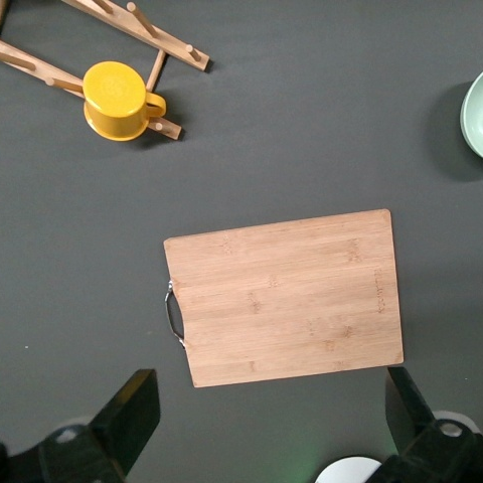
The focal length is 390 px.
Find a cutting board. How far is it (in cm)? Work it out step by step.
Location: (286, 298)
Edge pixels: (180, 313), (398, 285)
Size in pixels = √((398 - 180)² + (313 - 285)²) = 220 px
Actual size ≈ 32.8 cm
Depth = focal length × actual size / size in pixels = 390 × 32.8 / 220 = 58.1 cm
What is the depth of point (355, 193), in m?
0.561
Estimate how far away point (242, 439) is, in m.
0.636
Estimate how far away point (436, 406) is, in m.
0.622
